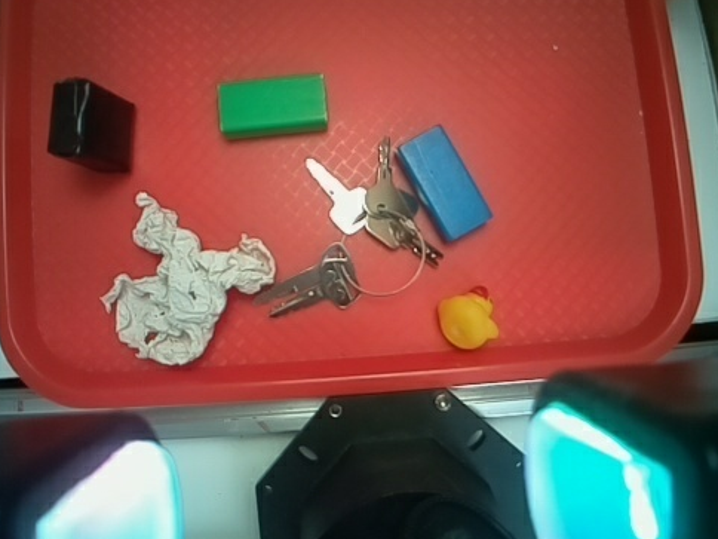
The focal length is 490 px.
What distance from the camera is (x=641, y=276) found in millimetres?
300

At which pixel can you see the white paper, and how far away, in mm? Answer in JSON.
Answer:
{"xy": [181, 288], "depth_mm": 275}

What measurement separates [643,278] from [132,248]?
0.315 m

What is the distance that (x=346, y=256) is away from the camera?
0.294m

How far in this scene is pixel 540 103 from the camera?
30.5cm

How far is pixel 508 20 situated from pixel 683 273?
193mm

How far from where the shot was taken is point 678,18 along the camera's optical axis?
31.9 centimetres

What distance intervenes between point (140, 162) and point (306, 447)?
0.646 ft

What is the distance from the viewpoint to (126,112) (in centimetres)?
28.9

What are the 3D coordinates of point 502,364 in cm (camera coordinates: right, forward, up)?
(8.2, 27.8, -5.4)

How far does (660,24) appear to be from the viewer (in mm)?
298

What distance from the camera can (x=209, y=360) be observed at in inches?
11.31

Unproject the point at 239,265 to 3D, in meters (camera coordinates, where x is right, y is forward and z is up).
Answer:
(-0.069, 0.283, 0.003)

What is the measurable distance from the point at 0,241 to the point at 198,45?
16.9 centimetres

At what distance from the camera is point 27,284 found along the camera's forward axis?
0.288 m
